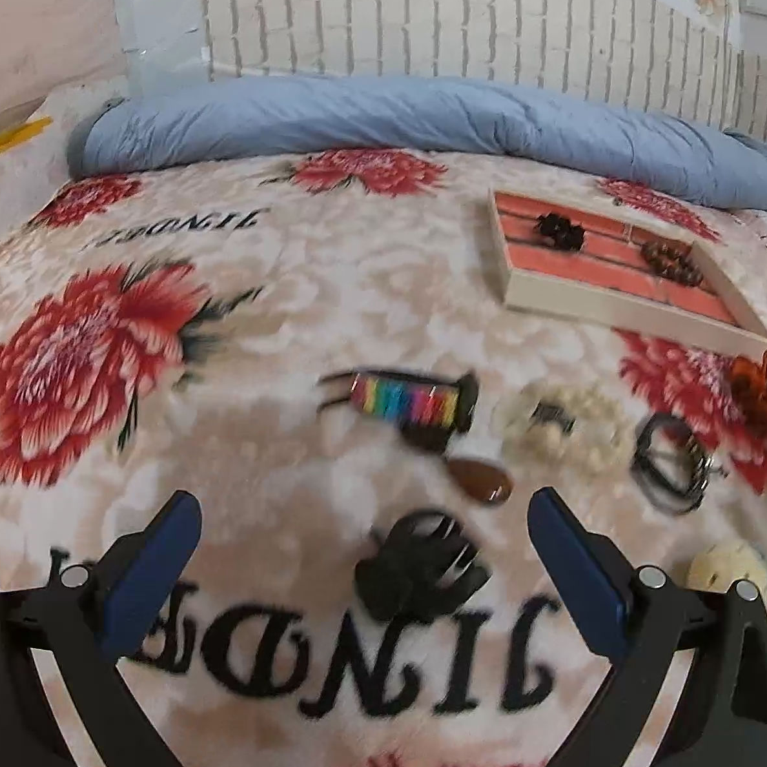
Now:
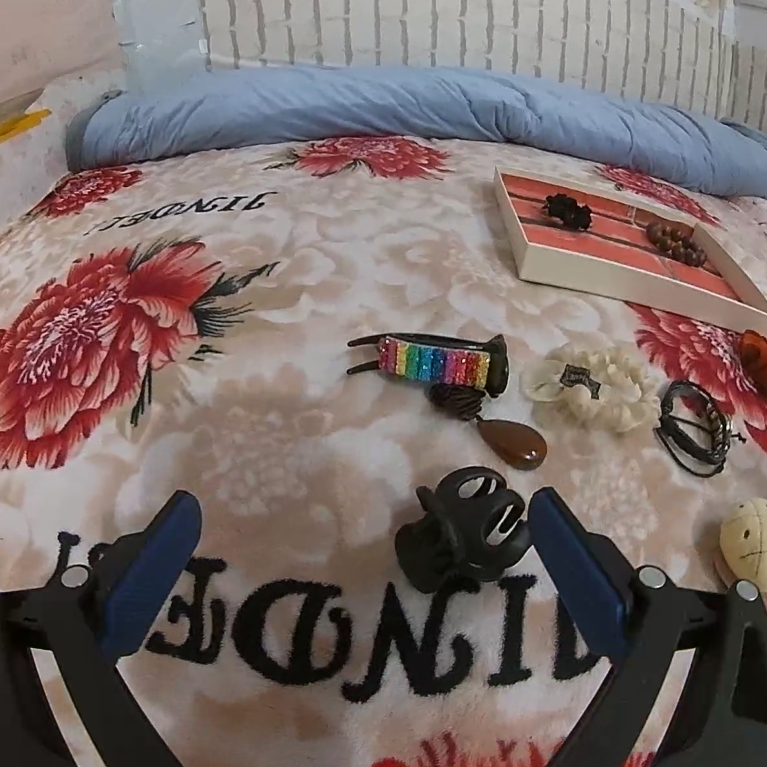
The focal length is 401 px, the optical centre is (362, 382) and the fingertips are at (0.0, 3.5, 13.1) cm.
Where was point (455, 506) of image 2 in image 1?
[411, 545]
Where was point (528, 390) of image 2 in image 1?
[498, 427]
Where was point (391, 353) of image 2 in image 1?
[361, 389]
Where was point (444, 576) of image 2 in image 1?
[398, 609]
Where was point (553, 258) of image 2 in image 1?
[538, 285]
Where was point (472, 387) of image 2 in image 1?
[438, 426]
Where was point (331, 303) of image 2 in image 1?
[312, 332]
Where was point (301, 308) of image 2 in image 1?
[282, 336]
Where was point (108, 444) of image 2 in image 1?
[96, 466]
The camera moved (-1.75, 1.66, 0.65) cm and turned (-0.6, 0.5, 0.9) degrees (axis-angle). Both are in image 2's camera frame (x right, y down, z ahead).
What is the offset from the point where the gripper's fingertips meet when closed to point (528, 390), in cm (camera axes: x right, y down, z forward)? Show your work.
Same point in image 1: (498, 427)
Lens distortion: too large to triangulate
Estimated depth ≈ 21.8 cm
Right of the camera ≈ 9.7 cm
Down from the camera ≈ 0.5 cm
From the fingertips = (right, down, depth) - fingertips = (9.7, 0.5, 21.8) - (0.0, 3.5, 13.1) = (9.7, -3.0, 8.7) cm
Between the fingers? no
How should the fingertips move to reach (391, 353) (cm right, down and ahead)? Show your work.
Same point in image 1: (361, 389)
Lens distortion: small
With the camera's turn undone = (361, 389) rotated by (0.6, -0.5, -0.9) degrees = (358, 385)
Shift in x = 358 - 391 = -33 px
Pixels from centre = 358 - 362 = -4 px
Depth = (focal length · move right - pixels from centre · move ahead) / shift = (401 · (-1.75) - (-4) · 0.65) / (-33) = (-701.75 - (-2.6)) / (-33) = -699.15 / (-33) = 21.2 cm
Right of the camera = (x - centre x) · depth / focal length = (391 - 362) · 21.2 / 401 = 1.5 cm
Down from the camera = (y - centre y) · depth / focal length = (353 - 382) · 21.2 / 401 = -1.5 cm
From the fingertips = (right, down, depth) - fingertips = (1.5, -1.5, 21.2) - (0.0, 3.5, 13.1) = (1.5, -5.0, 8.1) cm
Between the fingers? no
